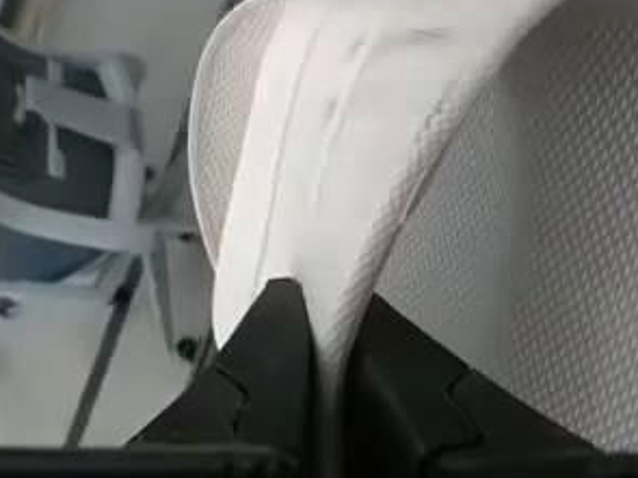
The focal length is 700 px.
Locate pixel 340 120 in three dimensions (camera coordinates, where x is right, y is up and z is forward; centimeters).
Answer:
(0.3, 1.7, 10.0)

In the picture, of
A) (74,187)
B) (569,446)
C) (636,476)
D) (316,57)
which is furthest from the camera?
(74,187)

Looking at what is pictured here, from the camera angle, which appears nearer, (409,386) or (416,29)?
(409,386)

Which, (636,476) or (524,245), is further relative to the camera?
(524,245)

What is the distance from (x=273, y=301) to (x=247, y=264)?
0.023 metres

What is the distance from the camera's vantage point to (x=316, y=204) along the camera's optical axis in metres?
0.100

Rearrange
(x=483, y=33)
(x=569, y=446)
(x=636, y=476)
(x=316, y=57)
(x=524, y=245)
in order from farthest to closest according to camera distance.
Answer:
(x=524, y=245)
(x=316, y=57)
(x=483, y=33)
(x=569, y=446)
(x=636, y=476)

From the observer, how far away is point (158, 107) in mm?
2136

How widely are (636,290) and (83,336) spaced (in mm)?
2135

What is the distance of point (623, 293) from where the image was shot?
129 millimetres

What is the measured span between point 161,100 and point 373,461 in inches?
85.55

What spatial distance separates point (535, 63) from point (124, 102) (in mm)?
1460

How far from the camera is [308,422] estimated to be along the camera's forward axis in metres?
0.076

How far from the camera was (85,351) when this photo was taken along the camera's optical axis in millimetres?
2065

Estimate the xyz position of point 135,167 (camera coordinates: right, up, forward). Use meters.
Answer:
(-0.391, 0.151, 1.446)

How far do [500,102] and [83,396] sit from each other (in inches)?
81.73

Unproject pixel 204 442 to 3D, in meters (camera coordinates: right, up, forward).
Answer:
(-0.010, -0.018, 0.061)

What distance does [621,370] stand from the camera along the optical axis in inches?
5.15

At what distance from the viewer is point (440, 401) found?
0.070 metres

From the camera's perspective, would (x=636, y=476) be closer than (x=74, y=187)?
Yes

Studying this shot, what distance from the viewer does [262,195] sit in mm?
119

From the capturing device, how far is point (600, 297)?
13.2 cm

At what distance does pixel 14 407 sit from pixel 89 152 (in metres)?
1.216
